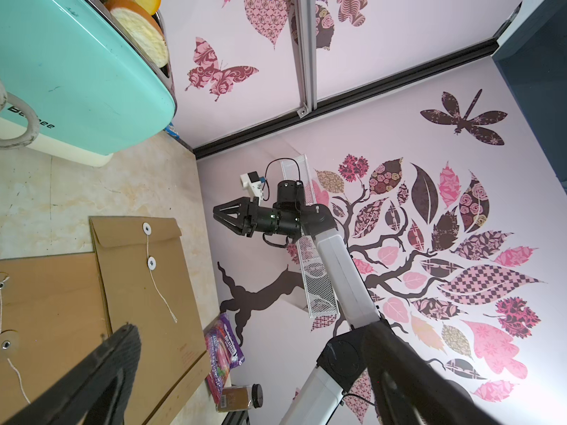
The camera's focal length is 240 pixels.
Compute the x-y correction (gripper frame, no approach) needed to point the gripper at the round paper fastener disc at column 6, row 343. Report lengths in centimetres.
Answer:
The gripper should go 24.1 cm to the left and 13.4 cm down.
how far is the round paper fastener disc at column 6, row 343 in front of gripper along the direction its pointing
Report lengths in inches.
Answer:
That'd be 3.6 in.
